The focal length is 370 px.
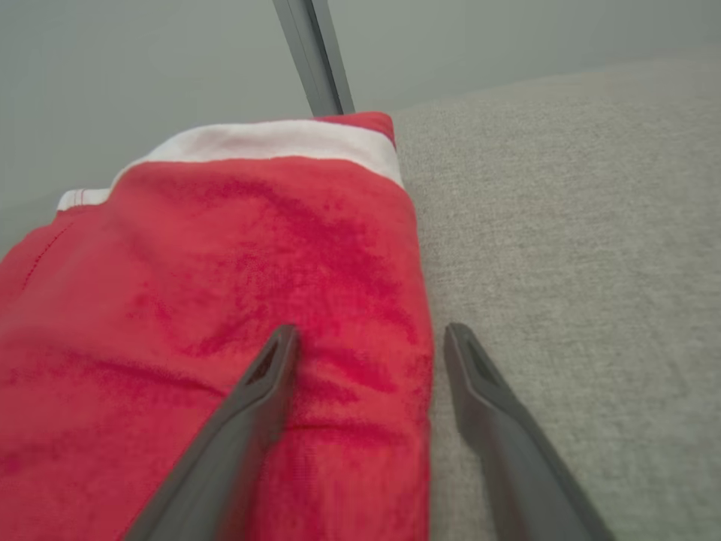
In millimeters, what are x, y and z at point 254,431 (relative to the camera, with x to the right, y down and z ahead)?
(-21, 32, 71)

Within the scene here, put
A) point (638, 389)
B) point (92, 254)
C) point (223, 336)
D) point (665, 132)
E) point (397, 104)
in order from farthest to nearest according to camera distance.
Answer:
point (397, 104), point (665, 132), point (92, 254), point (223, 336), point (638, 389)

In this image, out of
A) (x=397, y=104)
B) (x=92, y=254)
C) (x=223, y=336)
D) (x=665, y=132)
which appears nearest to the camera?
(x=223, y=336)

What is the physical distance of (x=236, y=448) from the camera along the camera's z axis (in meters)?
0.066

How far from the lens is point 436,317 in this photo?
0.104m

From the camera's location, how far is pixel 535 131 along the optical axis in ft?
0.575

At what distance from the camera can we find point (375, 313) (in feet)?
0.313

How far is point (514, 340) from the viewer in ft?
0.306

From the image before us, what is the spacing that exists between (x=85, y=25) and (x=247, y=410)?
0.674m

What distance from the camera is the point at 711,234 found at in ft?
0.342

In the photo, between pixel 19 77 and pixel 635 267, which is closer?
pixel 635 267

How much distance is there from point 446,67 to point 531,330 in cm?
51.9

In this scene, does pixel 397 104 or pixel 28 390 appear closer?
pixel 28 390

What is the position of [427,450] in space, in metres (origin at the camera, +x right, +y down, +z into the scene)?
(0.014, 0.038, 0.075)

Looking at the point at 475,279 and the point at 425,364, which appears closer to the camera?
the point at 425,364

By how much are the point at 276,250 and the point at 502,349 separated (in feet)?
0.220

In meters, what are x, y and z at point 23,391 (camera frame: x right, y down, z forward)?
(-0.086, 0.031, 0.091)

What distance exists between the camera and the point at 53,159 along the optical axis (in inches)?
26.63

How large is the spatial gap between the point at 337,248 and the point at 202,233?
43 mm

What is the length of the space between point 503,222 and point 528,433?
79mm

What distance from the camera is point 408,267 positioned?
0.328 feet

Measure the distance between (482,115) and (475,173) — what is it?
6.9cm

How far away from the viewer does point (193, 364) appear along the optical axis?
0.093 metres
